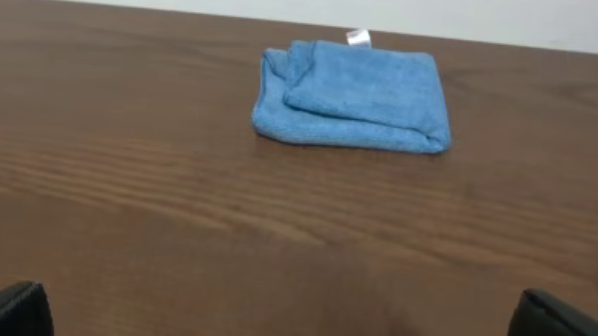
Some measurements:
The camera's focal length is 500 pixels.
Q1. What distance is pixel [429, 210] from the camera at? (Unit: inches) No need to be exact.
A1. 14

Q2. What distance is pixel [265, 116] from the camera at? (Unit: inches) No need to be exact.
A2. 16

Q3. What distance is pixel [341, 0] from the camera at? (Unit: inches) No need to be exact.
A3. 24

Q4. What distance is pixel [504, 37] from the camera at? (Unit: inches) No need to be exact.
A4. 24

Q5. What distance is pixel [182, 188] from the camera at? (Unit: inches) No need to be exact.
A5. 14

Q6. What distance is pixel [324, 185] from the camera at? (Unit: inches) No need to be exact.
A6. 15

